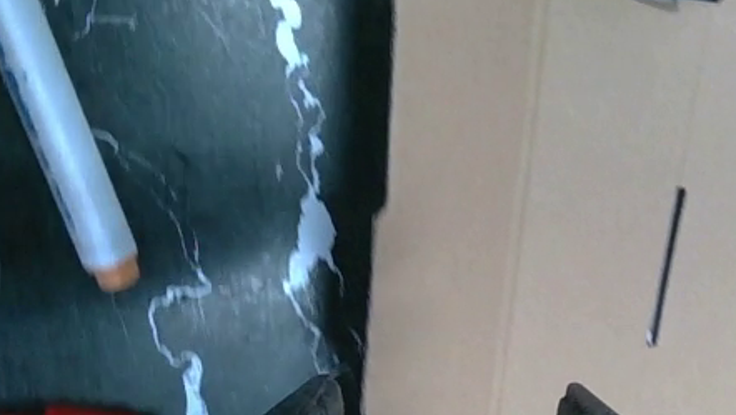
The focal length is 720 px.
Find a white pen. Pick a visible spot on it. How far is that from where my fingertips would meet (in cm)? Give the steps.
Where the fingertips would meet: at (446, 384), depth ≈ 14.9 cm
White pen: at (57, 132), depth ≈ 16.2 cm
Forward = object depth - fingertip depth = 16.2 - 14.9 = 1.3 cm
Right of the fingertips ≈ -8.9 cm
Down from the fingertips ≈ -5.5 cm
Straight-line distance = √(forward² + right² + down²) = √(1.3² + (-8.9)² + (-5.5)²) = 10.5 cm
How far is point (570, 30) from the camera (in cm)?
21.5
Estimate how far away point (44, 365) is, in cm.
18.7
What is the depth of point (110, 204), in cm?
17.4
